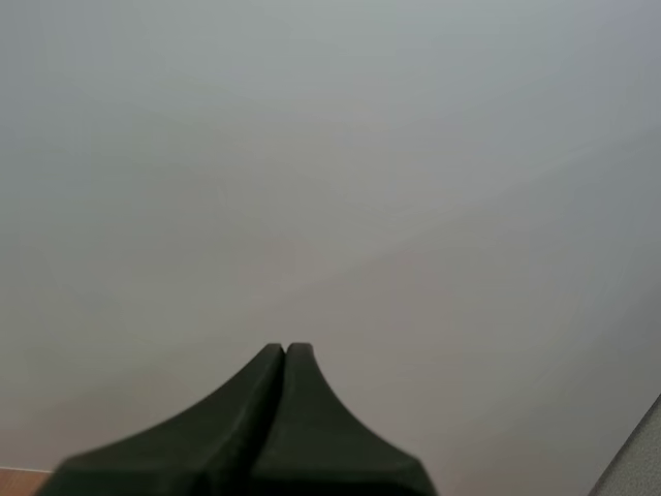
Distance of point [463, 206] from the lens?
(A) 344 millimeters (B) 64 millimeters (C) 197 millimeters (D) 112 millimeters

(A)

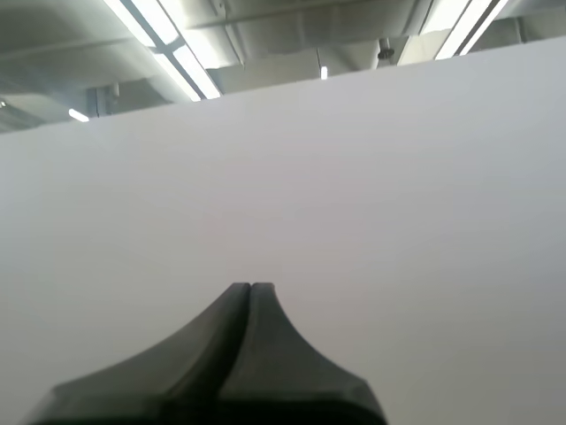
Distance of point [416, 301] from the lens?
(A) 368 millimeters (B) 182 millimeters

(A)

